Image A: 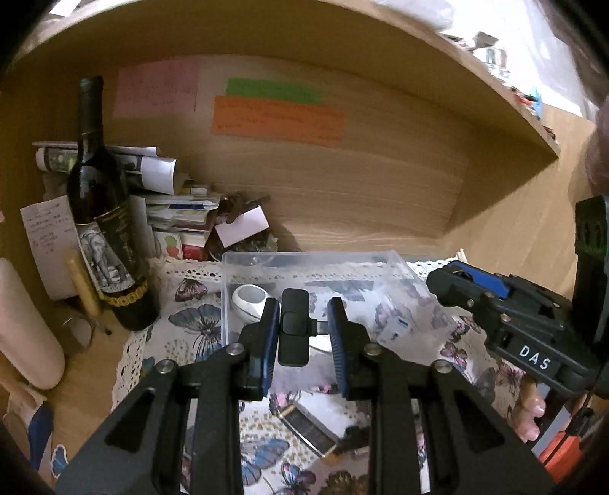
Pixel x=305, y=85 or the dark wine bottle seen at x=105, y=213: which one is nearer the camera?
The dark wine bottle seen at x=105, y=213 is in front.
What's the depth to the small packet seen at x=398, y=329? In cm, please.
25.8 cm.
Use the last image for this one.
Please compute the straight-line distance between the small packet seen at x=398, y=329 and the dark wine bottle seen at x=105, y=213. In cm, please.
About 34.0 cm, straight-line.
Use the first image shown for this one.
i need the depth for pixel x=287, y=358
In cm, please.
About 10.0 cm.
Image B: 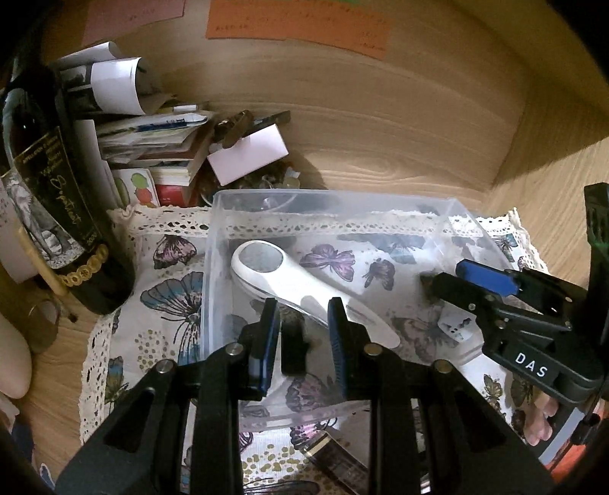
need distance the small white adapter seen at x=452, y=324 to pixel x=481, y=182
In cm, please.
They're about 34.2 cm apart.
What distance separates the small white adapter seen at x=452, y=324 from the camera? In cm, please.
Approximately 17.2 cm.
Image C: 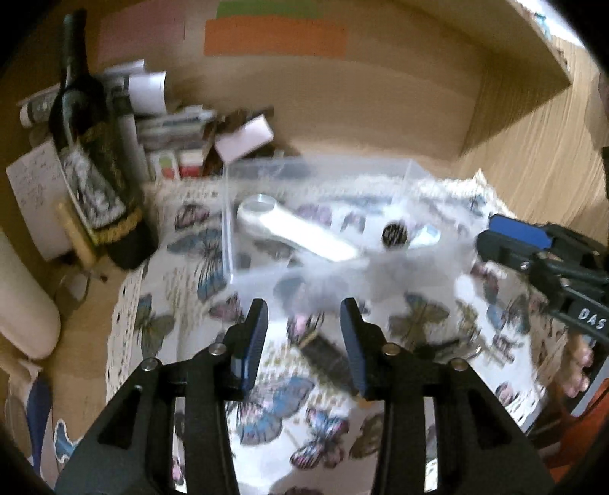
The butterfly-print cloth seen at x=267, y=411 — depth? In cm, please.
The camera is 13.6 cm from the butterfly-print cloth seen at x=267, y=411.
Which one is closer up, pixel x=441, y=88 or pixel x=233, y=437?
That would be pixel x=233, y=437.
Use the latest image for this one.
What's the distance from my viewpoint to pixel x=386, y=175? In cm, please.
Close to 32.2 cm.
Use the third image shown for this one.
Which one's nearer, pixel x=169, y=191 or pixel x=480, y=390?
Pixel x=480, y=390 is closest.
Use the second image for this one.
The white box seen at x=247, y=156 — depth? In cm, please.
That's 20.0 cm.
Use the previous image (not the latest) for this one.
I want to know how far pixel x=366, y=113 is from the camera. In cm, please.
I'd say 25.4 cm.
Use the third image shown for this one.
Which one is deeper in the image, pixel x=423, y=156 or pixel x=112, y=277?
Pixel x=423, y=156 is further away.
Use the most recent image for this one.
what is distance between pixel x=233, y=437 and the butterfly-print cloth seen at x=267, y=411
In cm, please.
3.3 cm or so.
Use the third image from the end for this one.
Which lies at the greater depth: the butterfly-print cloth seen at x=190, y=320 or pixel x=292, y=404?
the butterfly-print cloth seen at x=190, y=320
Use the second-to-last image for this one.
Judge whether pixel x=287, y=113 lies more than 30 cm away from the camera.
No.
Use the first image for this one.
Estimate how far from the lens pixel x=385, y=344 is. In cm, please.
I'd say 26.7 cm.
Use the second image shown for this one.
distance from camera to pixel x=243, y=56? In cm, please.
The camera is 18.3 cm from pixel x=243, y=56.
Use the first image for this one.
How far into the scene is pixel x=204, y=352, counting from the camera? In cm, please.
Estimated at 22.6 cm.
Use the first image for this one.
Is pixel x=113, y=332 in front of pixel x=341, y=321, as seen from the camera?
No.
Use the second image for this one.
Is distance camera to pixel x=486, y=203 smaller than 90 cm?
Yes.
